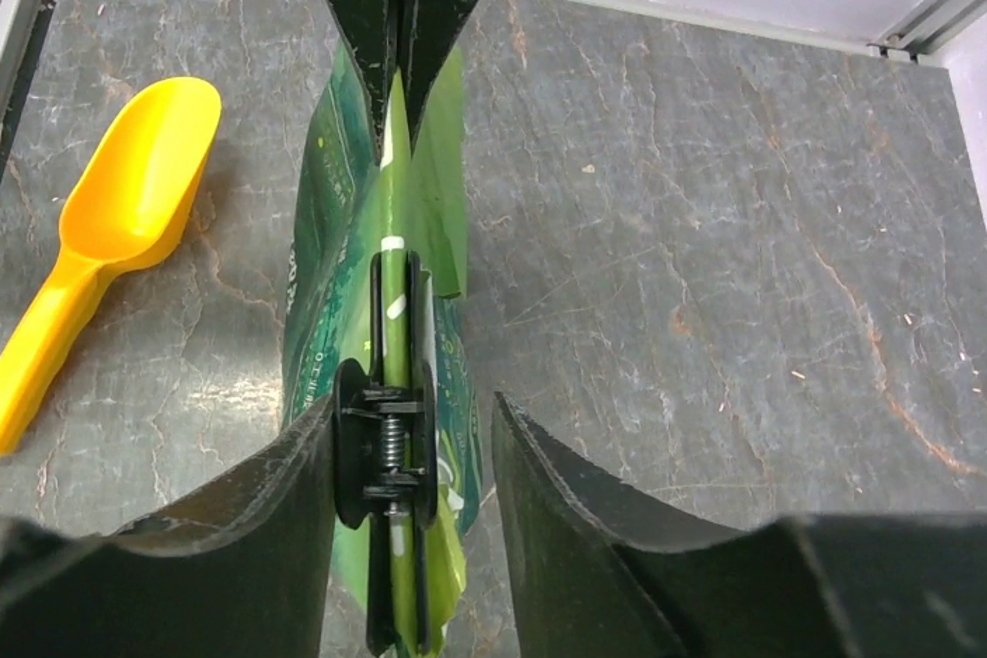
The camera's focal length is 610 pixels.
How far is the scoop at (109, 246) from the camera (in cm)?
33.0
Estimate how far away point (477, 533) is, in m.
0.346
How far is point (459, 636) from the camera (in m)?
0.330
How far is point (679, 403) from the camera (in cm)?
38.9
